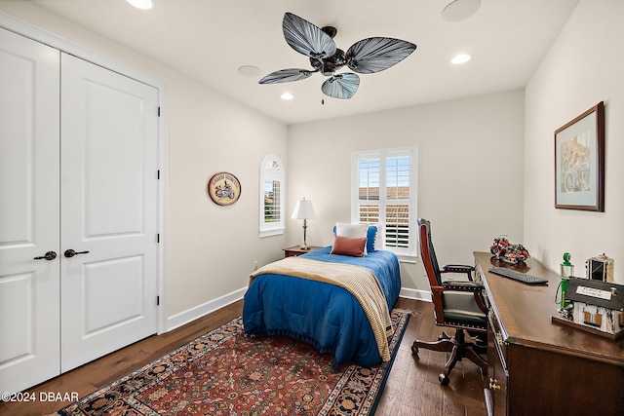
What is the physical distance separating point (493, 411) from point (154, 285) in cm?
295

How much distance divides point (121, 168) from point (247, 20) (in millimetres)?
1709

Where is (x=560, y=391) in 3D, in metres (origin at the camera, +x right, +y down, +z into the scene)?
(0.91, 0.67, 0.99)

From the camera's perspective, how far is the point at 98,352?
2.38m

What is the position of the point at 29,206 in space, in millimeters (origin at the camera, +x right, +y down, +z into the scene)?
(-2066, -14, 1987)

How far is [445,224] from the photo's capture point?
3775mm

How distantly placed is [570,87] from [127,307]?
414 cm

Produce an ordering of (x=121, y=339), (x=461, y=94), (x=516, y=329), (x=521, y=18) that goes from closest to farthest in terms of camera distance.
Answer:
1. (x=516, y=329)
2. (x=521, y=18)
3. (x=121, y=339)
4. (x=461, y=94)

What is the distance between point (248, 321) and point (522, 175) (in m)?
3.65

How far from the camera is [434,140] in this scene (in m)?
3.83

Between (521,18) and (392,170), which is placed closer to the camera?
(521,18)

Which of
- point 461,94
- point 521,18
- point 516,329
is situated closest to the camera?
point 516,329

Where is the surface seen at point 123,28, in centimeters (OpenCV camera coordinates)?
(-157, -149, 226)

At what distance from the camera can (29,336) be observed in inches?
78.1

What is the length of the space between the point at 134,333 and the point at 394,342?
2544 mm

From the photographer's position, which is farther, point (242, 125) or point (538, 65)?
point (242, 125)

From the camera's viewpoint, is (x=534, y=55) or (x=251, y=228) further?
(x=251, y=228)

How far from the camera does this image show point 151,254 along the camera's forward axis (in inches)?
110

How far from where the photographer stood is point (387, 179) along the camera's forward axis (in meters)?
4.14

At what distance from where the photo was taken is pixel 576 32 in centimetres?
191

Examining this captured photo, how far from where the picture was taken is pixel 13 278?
1.91 m

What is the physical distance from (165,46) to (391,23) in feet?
6.63

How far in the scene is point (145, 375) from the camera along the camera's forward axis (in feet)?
7.00
